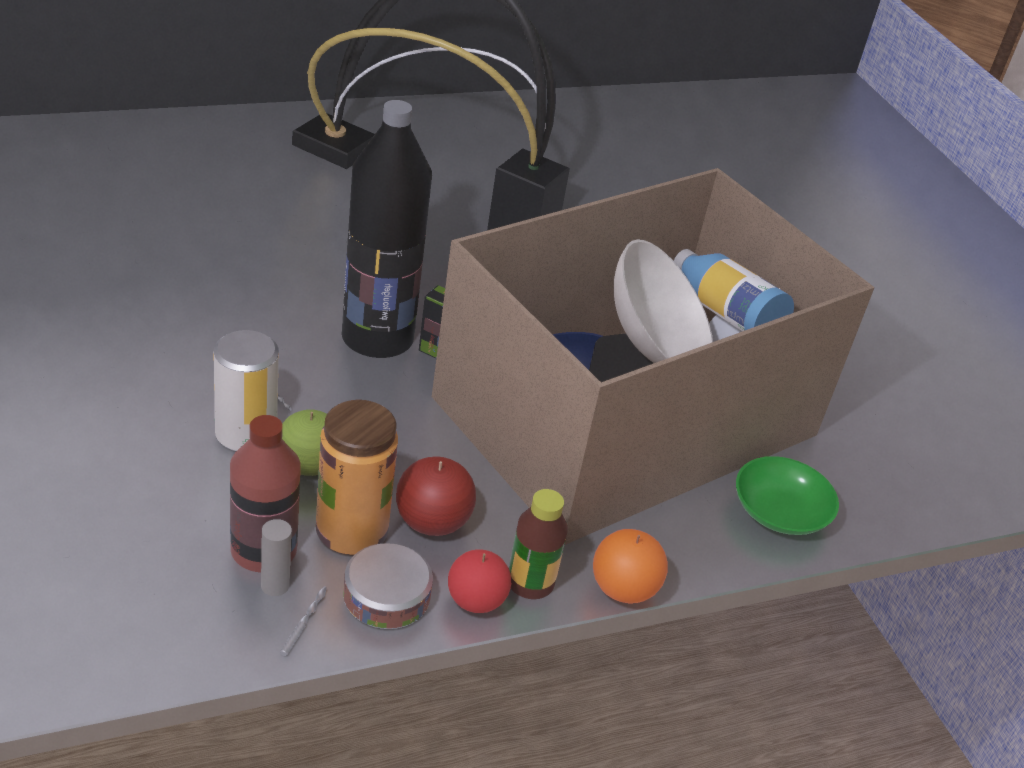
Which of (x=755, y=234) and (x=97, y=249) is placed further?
(x=97, y=249)

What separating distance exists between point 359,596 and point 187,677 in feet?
0.56

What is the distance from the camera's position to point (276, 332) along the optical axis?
1.56 metres

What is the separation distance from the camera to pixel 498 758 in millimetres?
2148

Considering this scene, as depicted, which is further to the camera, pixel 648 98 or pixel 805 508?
pixel 648 98

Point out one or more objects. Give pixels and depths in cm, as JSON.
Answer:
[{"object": "bowl", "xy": [786, 495], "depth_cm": 145.9}]

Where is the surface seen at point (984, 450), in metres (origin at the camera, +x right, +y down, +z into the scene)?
(0.570, 0.080, 1.572)

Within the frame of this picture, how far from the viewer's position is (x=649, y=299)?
1465mm

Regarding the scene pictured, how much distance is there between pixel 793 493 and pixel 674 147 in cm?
75.5

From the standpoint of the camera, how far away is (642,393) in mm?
1268

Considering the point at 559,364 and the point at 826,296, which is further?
the point at 826,296

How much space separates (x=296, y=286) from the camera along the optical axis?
1.63 metres

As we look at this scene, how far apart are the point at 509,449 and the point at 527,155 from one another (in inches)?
20.48

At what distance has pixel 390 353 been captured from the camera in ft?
5.09

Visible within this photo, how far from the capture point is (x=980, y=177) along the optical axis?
6.769 feet

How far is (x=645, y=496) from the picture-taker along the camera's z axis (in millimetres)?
1399

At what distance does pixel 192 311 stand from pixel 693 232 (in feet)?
2.02

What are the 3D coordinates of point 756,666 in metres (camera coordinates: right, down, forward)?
(0.445, 0.514, 2.368)
